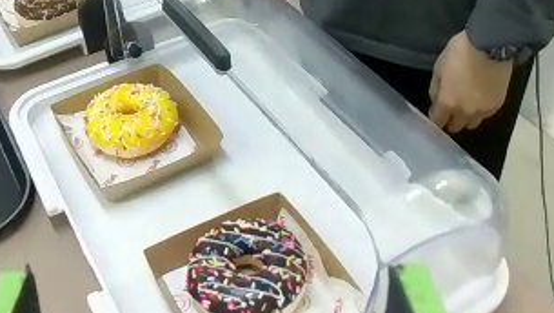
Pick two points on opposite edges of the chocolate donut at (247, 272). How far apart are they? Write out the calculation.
Physical size ≈ 9.2 cm
Opposite edges: (187, 273), (309, 273)
Size in the image = 309 − 187 = 122 px
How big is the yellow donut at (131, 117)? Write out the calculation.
Physical size ≈ 8.7 cm
Opposite edges: (88, 121), (177, 121)
Size in the image = 177 − 88 = 89 px
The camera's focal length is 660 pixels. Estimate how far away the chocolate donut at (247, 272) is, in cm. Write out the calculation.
Depth = focal length × physical size / size in the image = 660 × 9.2 / 122 = 49.8 cm
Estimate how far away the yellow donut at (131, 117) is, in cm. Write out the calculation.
Depth = focal length × physical size / size in the image = 660 × 8.7 / 89 = 64.5 cm
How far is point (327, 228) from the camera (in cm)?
54.2
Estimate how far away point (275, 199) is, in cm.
54.0
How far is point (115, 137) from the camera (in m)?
0.615
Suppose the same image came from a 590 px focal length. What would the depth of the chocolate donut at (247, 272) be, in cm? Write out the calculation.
Depth = focal length × physical size / size in the image = 590 × 9.2 / 122 = 44.5 cm
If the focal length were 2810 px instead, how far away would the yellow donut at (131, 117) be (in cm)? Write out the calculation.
Depth = focal length × physical size / size in the image = 2810 × 8.7 / 89 = 274.7 cm
